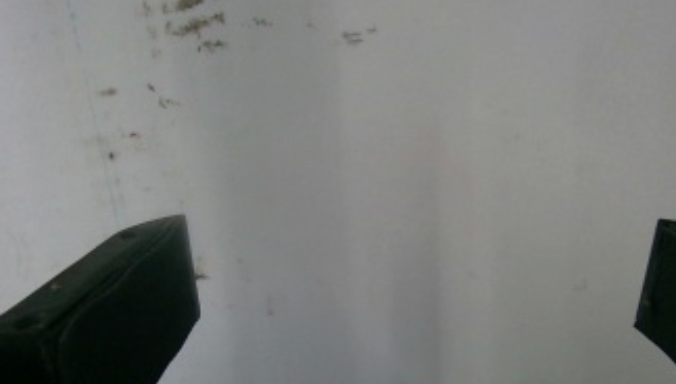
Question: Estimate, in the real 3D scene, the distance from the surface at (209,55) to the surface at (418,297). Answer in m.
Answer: 0.157 m

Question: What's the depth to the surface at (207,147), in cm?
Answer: 23.2 cm

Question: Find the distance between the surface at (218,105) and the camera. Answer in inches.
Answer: 9.0 in

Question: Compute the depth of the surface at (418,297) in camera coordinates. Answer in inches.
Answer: 8.9 in

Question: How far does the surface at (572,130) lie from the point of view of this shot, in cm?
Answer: 20.4 cm

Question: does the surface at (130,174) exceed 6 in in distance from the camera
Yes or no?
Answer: yes

